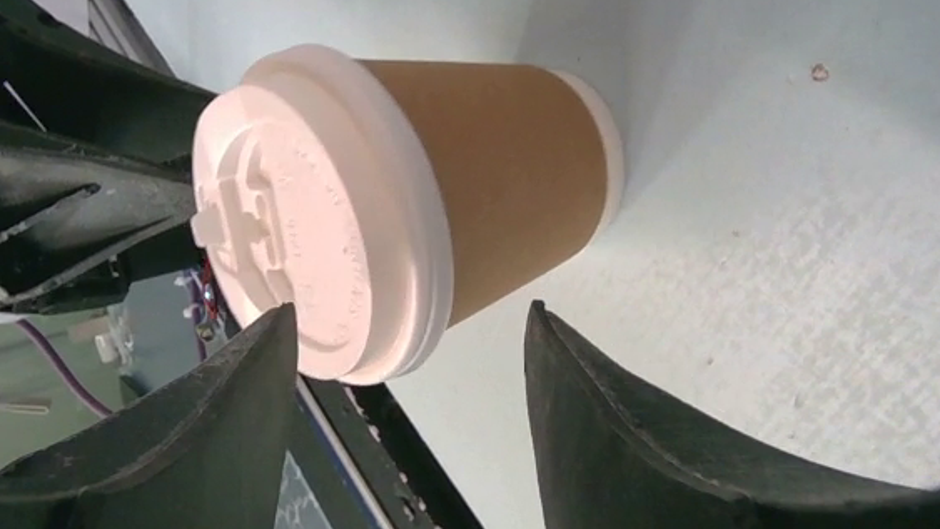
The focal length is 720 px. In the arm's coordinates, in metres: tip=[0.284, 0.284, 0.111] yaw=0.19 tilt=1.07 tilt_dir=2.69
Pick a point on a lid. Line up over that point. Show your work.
Lid: at (319, 226)
Going straight down, the gripper lands at: (703, 231)
Error right in the image ≈ -0.031 m
Error up in the image ≈ 0.013 m
Image right, in the arm's axes = (cos(yaw), sin(yaw)) = (cos(0.19), sin(0.19)) = (0.982, 0.189)
Image up, in the arm's axes = (-sin(yaw), cos(yaw)) = (-0.189, 0.982)
Move = error right × image right + error up × image up = -0.031 × (0.982, 0.189) + 0.013 × (-0.189, 0.982) = (-0.033, 0.007) m
New position = tip + move = (0.284, 0.284) + (-0.033, 0.007) = (0.251, 0.291) m
Distance to move = √((-0.033)² + 0.007²) = 0.034 m
Lined up already (within 0.02 m)? 0.034 ≥ 0.02, so no
